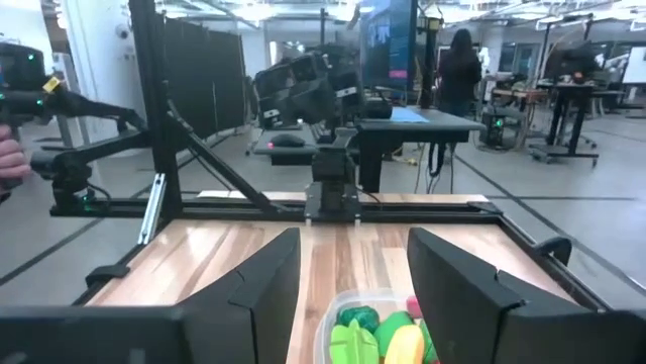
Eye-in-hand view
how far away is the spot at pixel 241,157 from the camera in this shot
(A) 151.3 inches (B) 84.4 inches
A
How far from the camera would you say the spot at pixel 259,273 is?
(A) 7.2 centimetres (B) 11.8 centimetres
A
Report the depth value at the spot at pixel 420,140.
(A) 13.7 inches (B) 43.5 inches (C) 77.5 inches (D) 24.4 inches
B
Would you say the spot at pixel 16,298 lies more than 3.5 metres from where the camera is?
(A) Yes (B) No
B
